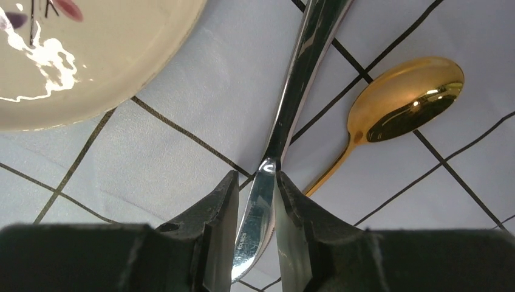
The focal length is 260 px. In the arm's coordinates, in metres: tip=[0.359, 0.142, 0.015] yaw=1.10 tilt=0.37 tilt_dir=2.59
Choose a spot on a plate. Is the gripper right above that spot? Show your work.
Plate: at (86, 48)
Where the gripper would land: (256, 173)
Gap right in the picture ≈ -0.073 m
Gap up in the picture ≈ 0.069 m
Picture right, in the arm's axes = (cos(yaw), sin(yaw)) = (cos(1.10), sin(1.10)) = (0.454, 0.891)
Picture up, in the arm's axes = (-sin(yaw), cos(yaw)) = (-0.891, 0.454)
Move = gap right · picture right + gap up · picture up = -0.073 · (0.454, 0.891) + 0.069 · (-0.891, 0.454) = (-0.095, -0.034) m
Goal = tip + move = (0.359, 0.142) + (-0.095, -0.034) = (0.264, 0.108) m
Length of the move = √((-0.095)² + (-0.034)²) = 0.101 m
Lined up (within 0.02 m)? 0.101 ≥ 0.02, so no
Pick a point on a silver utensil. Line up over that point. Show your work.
Silver utensil: at (324, 12)
Where the gripper would land: (256, 173)
Gap right in the picture ≈ 0.028 m
Gap up in the picture ≈ 0.083 m
Picture right, in the arm's axes = (cos(yaw), sin(yaw)) = (cos(1.10), sin(1.10)) = (0.454, 0.891)
Picture up, in the arm's axes = (-sin(yaw), cos(yaw)) = (-0.891, 0.454)
Move = gap right · picture right + gap up · picture up = 0.028 · (0.454, 0.891) + 0.083 · (-0.891, 0.454) = (-0.061, 0.063) m
Goal = tip + move = (0.359, 0.142) + (-0.061, 0.063) = (0.298, 0.205) m
Length of the move = √((-0.061)² + 0.063²) = 0.088 m
Already lined up (within 0.02 m)? 0.088 ≥ 0.02, so no
